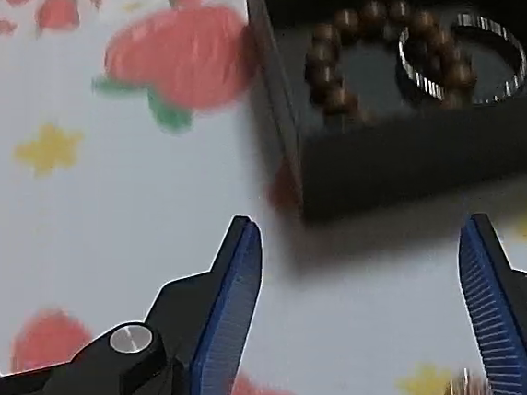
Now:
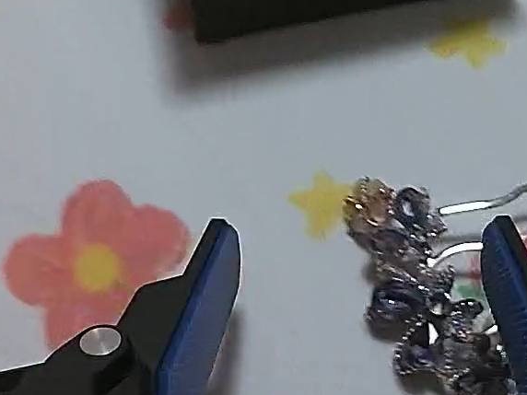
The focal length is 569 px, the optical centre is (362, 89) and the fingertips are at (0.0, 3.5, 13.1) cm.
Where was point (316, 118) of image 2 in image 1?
[417, 307]
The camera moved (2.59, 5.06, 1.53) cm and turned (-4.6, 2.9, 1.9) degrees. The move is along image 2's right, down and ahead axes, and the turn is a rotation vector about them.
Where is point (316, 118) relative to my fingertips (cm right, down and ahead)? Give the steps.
Same point in image 1: (417, 307)
Lens distortion: too large to triangulate
Depth by eye ≈ 17.6 cm
Right of the camera = (x - centre x) · depth / focal length = (316 - 362) · 17.6 / 569 = -1.4 cm
Down from the camera = (y - centre y) · depth / focal length = (118 - 89) · 17.6 / 569 = 0.9 cm
Offset = (right, down, depth) - fingertips = (-1.4, 0.9, 17.6) - (0.0, 3.5, 13.1) = (-1.4, -2.6, 4.5) cm
Between the fingers? no
